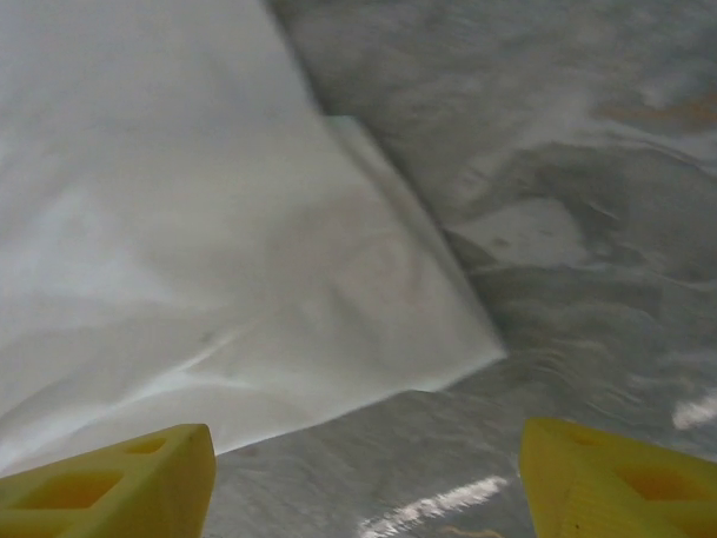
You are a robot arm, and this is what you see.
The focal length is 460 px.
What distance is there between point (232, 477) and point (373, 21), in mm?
178 mm
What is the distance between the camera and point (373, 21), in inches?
5.6 in
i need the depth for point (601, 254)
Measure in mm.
125 mm
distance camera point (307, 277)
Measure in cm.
16.2 cm
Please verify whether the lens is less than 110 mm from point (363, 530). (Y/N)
N
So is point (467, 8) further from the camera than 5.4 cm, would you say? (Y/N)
Y
